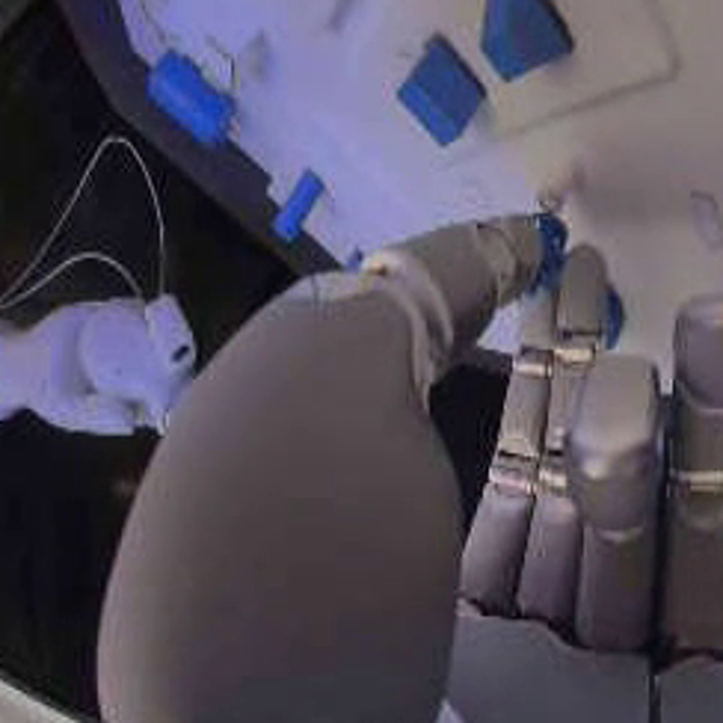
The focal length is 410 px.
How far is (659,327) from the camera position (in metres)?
0.15

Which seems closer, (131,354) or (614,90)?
(614,90)

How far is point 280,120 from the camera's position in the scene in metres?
0.24

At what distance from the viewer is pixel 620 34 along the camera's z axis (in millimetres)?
70

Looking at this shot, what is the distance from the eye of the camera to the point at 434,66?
4.26 inches

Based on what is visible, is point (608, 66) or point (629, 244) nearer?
point (608, 66)

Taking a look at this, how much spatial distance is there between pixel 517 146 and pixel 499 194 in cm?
3.2

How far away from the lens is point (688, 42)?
62 millimetres

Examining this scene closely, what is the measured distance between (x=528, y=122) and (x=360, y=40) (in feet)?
0.24

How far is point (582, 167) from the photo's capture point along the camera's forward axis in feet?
0.39

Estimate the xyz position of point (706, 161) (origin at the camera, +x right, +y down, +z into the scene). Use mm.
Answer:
(94, -47, 80)

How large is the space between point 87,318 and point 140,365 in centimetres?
8.0

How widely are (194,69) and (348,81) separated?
0.492 ft

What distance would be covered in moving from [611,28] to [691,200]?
5.4cm

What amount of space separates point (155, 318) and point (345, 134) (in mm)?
248

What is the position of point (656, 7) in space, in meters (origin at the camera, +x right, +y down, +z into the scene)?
(0.063, -0.067, 0.062)

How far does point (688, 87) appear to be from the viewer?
0.07m

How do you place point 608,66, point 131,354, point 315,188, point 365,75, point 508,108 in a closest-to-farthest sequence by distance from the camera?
point 608,66 < point 508,108 < point 365,75 < point 315,188 < point 131,354

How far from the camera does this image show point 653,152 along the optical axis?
9.2cm

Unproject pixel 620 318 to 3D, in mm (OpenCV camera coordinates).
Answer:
(118, -17, 159)

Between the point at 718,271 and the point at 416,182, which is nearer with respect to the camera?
the point at 718,271

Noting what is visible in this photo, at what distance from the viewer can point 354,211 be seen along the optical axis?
0.28m

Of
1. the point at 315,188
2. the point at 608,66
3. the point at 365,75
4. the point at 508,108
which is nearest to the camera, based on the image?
the point at 608,66
